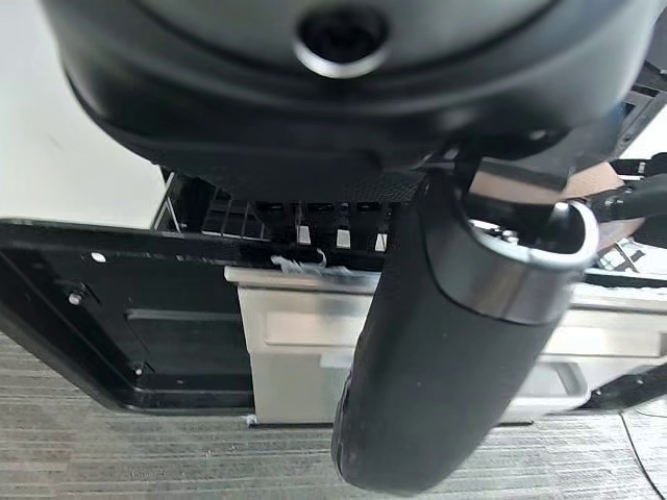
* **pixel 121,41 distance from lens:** 0.04 meters.
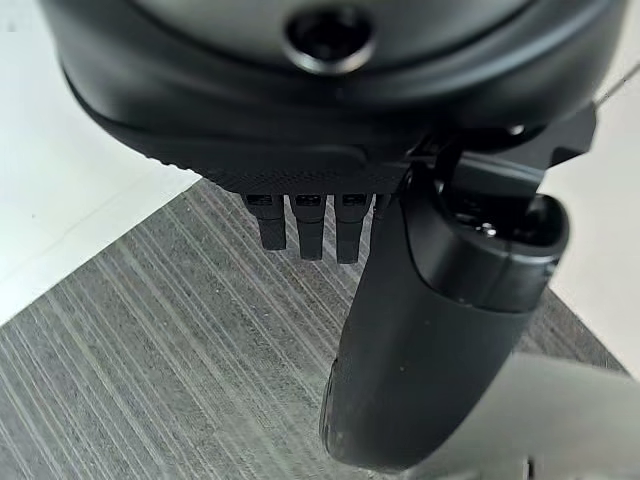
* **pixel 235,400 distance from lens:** 0.50 meters.
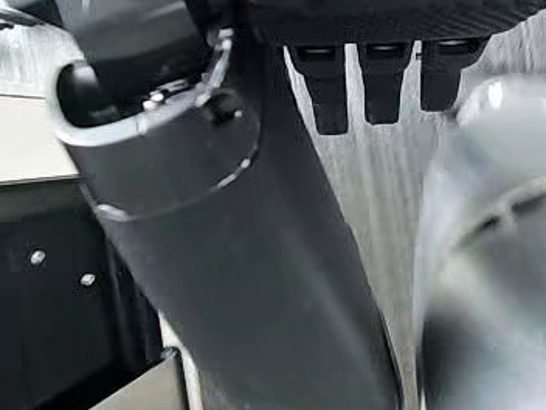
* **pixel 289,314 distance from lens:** 0.08 meters.
